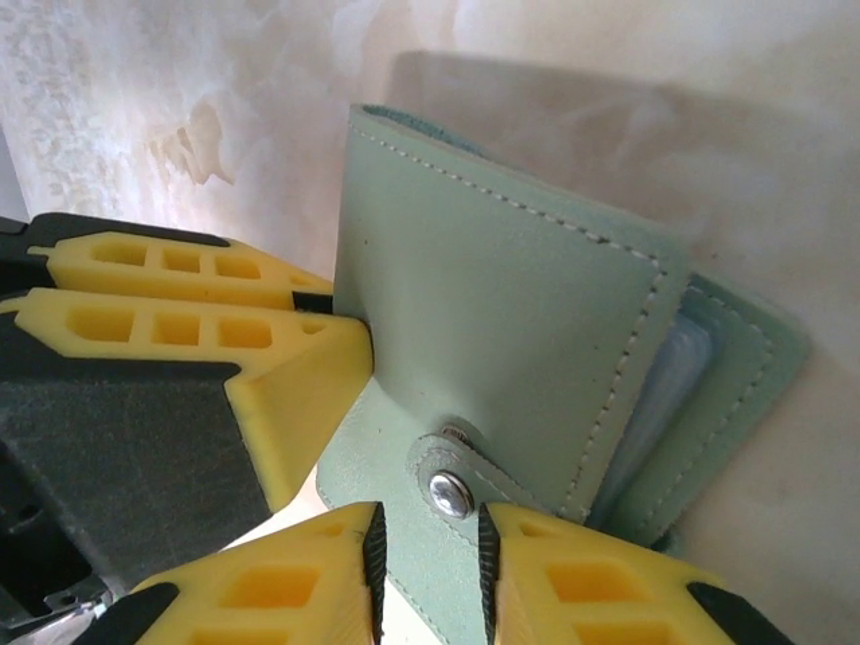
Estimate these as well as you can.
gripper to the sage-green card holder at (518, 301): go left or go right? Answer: right
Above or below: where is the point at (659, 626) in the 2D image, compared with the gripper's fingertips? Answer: below
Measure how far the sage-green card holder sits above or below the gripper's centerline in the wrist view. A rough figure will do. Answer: up: 4 centimetres
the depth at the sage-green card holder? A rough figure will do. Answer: 8 centimetres
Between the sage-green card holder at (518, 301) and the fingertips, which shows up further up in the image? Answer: the sage-green card holder at (518, 301)
